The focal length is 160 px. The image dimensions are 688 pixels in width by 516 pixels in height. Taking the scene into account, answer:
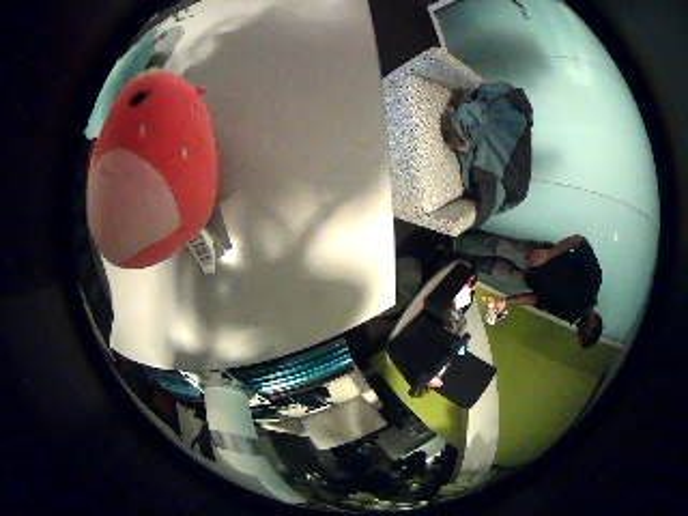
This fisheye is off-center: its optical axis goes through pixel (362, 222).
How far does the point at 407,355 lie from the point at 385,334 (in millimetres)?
1062

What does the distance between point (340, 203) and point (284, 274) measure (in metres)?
0.093

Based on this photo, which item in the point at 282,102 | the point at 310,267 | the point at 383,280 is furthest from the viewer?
the point at 383,280

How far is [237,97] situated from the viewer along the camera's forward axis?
9.1cm

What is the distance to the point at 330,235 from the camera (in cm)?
16.5

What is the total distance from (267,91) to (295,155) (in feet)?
0.221

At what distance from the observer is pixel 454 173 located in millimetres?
790

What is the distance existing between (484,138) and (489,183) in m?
0.275

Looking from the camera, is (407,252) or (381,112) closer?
(381,112)

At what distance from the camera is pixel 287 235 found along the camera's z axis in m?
0.142

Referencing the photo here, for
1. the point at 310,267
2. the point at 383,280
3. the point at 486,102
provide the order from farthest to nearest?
the point at 486,102
the point at 383,280
the point at 310,267

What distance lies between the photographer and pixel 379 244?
201 millimetres

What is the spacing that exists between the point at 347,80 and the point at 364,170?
101 mm

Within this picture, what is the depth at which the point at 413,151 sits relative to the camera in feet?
2.185

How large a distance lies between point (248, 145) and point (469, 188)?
1022 mm

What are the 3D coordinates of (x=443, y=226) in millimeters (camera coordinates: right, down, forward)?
(356, 33, 678)

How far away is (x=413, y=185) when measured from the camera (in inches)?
29.04

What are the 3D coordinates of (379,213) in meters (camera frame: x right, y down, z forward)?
(0.018, -0.007, 0.191)

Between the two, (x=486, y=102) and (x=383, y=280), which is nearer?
(x=383, y=280)

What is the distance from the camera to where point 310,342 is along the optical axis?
0.180m

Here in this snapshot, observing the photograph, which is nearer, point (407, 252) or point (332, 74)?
point (332, 74)

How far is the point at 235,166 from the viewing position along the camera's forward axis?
10.7 cm

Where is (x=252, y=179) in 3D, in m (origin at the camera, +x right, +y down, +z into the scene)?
(-0.095, -0.034, 0.117)
